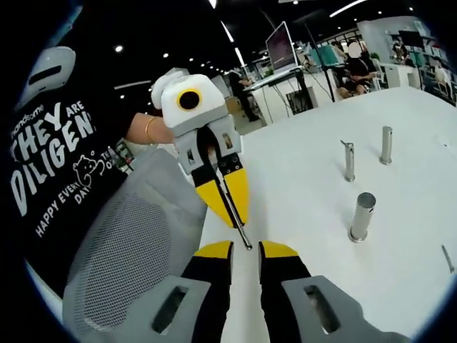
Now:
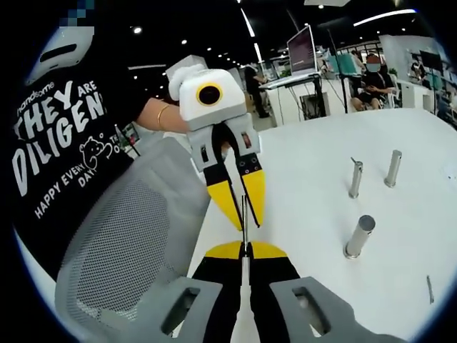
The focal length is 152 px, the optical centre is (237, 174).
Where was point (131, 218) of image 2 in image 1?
[130, 231]
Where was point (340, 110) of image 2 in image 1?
[326, 100]
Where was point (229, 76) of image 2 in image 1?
[207, 80]
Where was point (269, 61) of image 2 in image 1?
[252, 64]
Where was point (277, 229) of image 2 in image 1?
[276, 223]
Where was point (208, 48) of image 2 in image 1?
[191, 59]
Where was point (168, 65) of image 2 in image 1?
[153, 80]
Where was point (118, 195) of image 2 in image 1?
[115, 210]
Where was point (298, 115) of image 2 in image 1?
[287, 112]
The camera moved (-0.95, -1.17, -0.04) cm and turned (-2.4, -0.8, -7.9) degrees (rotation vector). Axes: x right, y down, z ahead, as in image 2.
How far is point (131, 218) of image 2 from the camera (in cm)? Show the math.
In image 1: (130, 231)
Lens distortion: too large to triangulate
Estimated depth: about 21.4 cm
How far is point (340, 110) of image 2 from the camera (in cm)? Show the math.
In image 1: (326, 100)
Lens distortion: too large to triangulate
Estimated depth: about 160.2 cm
